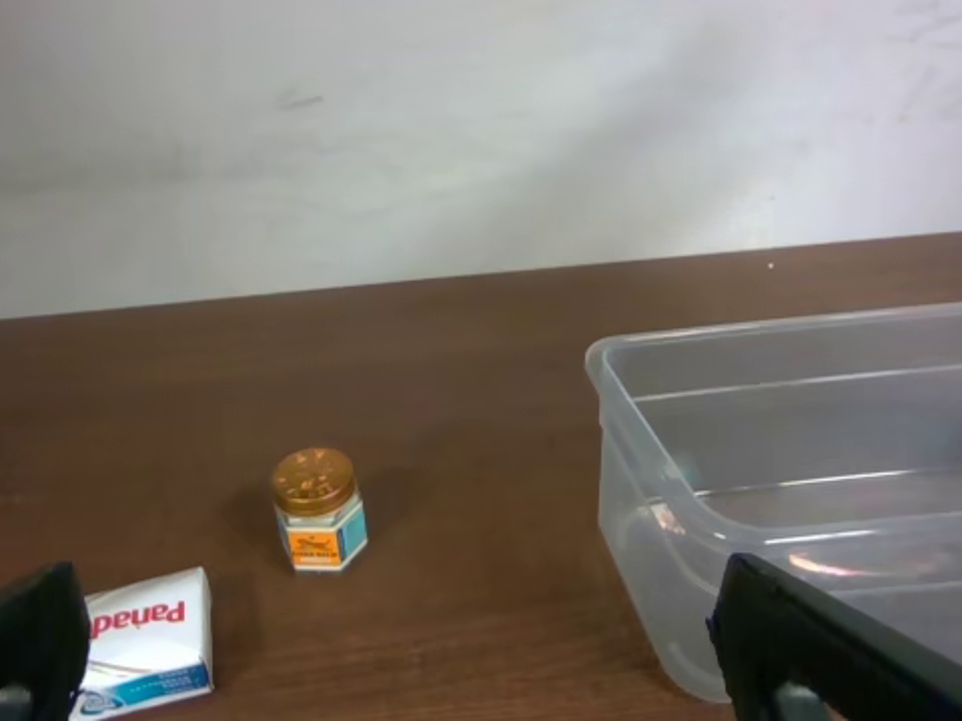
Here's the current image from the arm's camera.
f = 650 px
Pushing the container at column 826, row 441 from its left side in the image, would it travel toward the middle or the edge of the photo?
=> The edge
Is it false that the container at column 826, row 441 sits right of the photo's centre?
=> No
